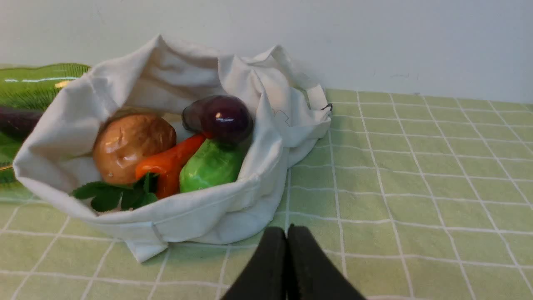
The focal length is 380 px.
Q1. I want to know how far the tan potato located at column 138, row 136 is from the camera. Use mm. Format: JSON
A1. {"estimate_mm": 336}

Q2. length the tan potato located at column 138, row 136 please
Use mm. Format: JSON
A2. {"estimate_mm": 80}

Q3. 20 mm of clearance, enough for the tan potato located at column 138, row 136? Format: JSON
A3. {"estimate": false}

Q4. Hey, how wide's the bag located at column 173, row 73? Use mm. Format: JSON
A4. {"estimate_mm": 201}

